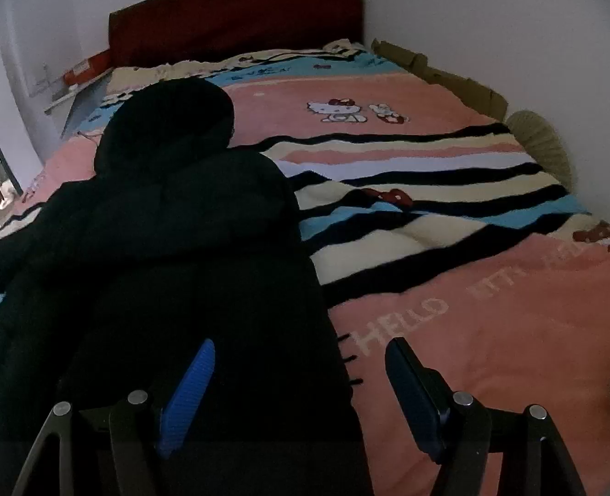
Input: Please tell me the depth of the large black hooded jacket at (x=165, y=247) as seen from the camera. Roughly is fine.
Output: Somewhere near 0.29 metres.
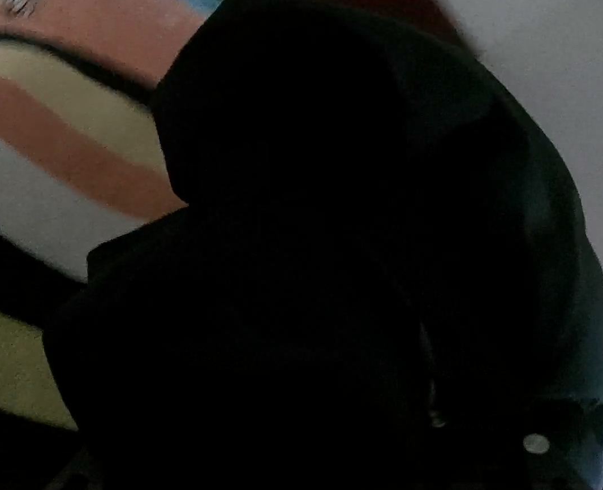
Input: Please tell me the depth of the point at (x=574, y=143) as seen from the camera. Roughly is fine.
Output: Somewhere near 0.99 metres.
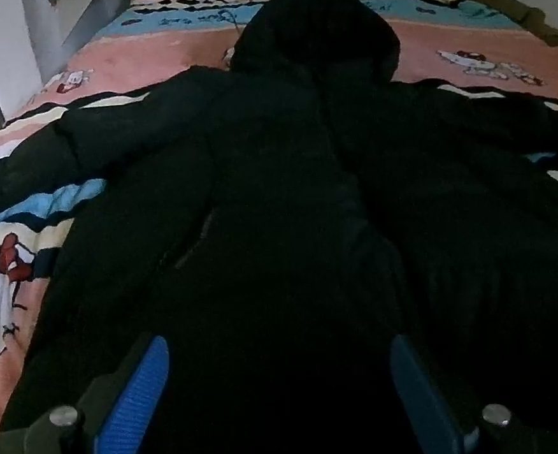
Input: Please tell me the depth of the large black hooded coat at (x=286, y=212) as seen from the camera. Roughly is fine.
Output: Somewhere near 0.32 metres.
